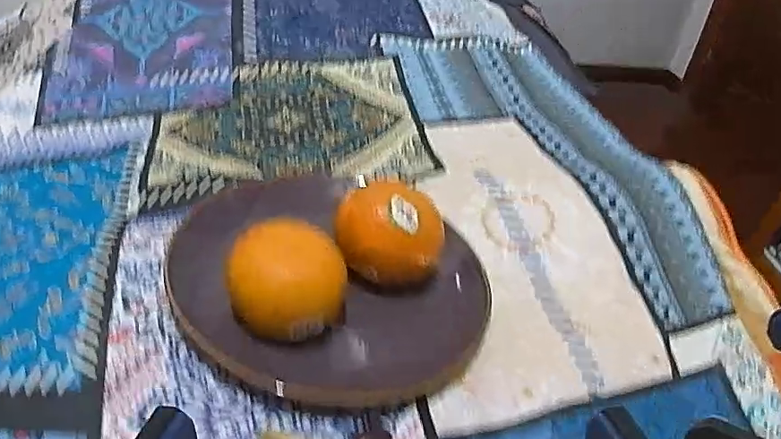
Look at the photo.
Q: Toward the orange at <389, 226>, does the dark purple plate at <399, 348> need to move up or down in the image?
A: up
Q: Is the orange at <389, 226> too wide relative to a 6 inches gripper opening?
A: no
